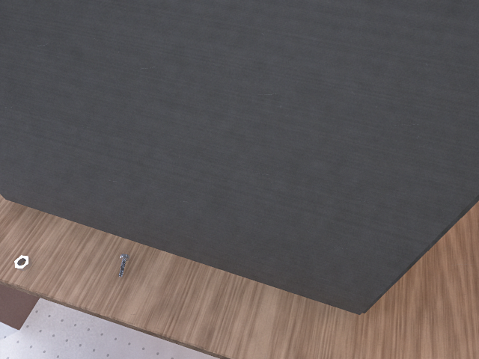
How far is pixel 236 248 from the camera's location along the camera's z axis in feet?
1.231

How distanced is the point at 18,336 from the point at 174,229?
1.013 m

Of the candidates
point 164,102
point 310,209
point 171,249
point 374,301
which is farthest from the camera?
point 171,249

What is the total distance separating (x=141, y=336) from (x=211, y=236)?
0.868 metres

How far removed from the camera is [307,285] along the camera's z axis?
0.389 m

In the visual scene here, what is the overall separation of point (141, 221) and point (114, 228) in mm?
70

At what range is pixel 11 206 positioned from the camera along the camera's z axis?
1.629 feet

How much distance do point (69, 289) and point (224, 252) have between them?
19.9cm

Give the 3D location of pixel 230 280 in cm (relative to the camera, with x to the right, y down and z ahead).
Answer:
(-1.1, 12.3, 43.3)

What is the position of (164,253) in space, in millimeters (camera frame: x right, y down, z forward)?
(-96, 95, 454)

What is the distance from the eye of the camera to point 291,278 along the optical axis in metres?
0.390

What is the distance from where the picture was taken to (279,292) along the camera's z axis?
42.4 centimetres

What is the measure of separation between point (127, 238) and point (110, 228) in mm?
25

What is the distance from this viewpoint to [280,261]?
36.4 centimetres

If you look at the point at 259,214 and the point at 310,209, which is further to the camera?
the point at 259,214

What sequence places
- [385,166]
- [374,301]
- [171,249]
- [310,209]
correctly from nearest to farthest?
[385,166] → [310,209] → [374,301] → [171,249]

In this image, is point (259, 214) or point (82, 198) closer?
point (259, 214)

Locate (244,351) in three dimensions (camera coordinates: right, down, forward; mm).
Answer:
(5, 188, 386)

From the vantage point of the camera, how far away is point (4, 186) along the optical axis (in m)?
0.461

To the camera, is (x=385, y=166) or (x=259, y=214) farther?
(x=259, y=214)

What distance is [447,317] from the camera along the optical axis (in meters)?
0.406

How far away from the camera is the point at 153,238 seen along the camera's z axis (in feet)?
1.424

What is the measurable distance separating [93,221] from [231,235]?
20.6 centimetres
